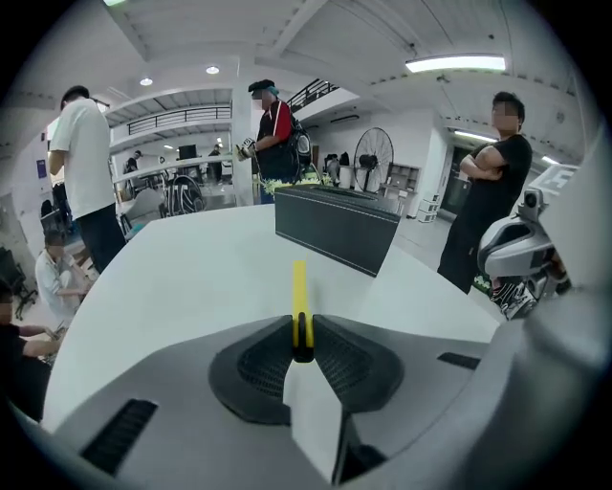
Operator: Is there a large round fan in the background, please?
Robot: Yes, there is.
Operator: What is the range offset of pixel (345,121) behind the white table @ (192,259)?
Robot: approx. 11.5 feet
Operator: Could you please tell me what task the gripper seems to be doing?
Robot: Holding a slim yellow object over a table.
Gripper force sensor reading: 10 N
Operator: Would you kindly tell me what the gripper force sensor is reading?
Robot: The gripper force sensor is reading 10 N.
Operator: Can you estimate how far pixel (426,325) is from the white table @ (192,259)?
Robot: approx. 1.1 feet
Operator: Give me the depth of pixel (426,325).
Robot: approx. 0.4 feet
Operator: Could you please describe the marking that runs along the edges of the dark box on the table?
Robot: The dark box has a thin, light line running along its edges, much like stitching.
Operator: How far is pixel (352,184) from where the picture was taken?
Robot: approx. 14.1 feet
